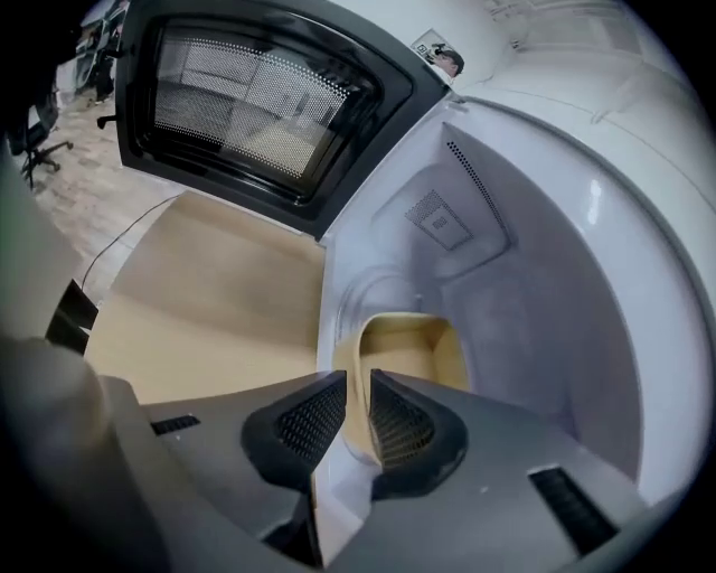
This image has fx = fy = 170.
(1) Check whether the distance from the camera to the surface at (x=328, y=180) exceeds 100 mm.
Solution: Yes
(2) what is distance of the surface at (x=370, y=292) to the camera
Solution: 212 mm
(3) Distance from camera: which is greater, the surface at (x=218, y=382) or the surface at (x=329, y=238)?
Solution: The surface at (x=329, y=238)
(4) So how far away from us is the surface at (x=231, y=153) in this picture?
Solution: 136 mm
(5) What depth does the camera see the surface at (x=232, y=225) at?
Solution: 181 mm
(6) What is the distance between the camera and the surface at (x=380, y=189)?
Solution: 165 mm
